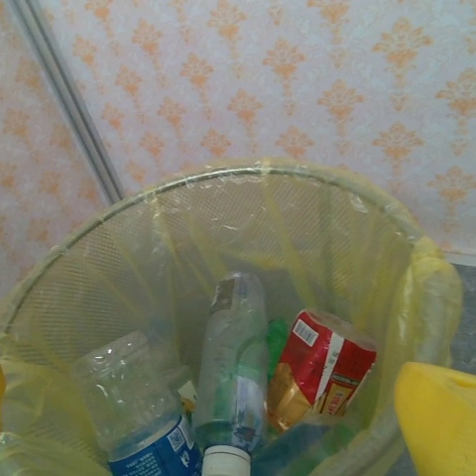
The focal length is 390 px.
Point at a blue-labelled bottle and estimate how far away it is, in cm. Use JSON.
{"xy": [229, 416], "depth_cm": 26.9}
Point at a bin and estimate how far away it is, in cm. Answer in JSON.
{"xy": [332, 245], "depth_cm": 30.3}
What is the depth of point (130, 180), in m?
0.85
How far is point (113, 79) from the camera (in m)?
0.69
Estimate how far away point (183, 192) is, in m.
0.34
